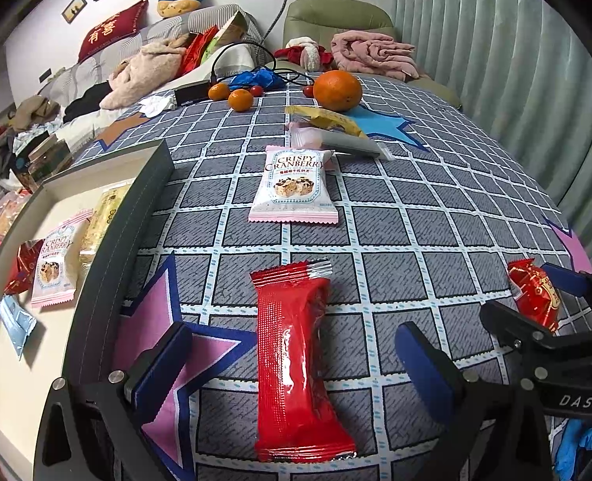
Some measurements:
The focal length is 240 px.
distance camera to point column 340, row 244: 14.4 cm
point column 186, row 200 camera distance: 17.1 cm
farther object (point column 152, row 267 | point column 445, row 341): Point column 152, row 267
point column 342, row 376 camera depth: 9.4 cm
